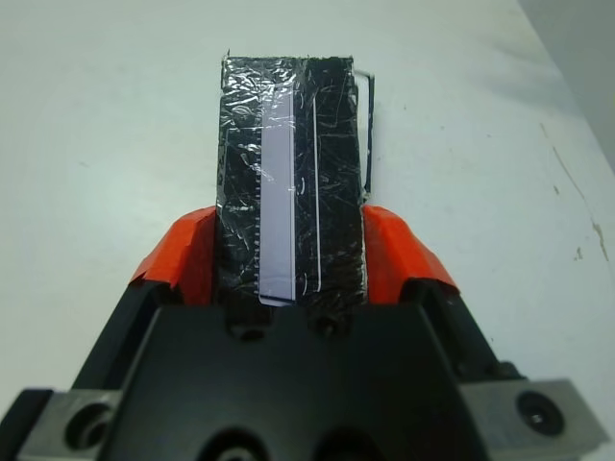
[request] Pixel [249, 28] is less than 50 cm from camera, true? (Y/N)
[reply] Y.
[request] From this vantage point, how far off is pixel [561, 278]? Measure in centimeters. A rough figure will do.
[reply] 16
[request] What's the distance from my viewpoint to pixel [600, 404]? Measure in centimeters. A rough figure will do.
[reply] 12
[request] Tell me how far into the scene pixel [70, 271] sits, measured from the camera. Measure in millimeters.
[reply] 131
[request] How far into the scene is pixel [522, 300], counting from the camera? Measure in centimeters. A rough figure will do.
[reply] 15
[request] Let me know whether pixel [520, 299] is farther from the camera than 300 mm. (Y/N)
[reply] N.
